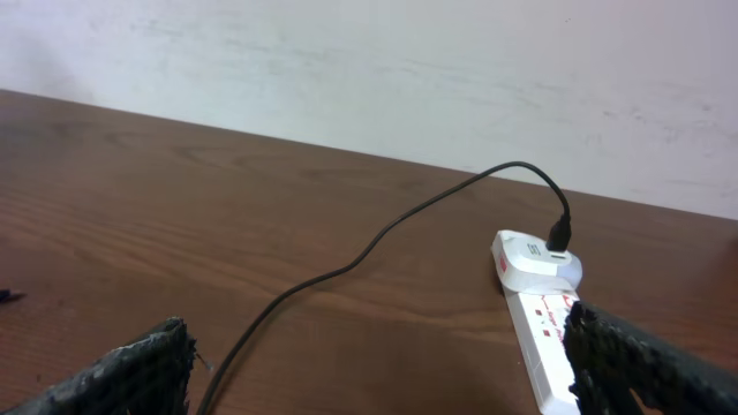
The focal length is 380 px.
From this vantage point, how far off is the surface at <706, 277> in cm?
44.9 cm

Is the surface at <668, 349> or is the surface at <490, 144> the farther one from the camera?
The surface at <490, 144>

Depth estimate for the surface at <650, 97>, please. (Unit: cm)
53.0 cm

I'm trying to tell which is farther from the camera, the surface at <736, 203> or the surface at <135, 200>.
The surface at <736, 203>

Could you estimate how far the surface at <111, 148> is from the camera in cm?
51.8 cm

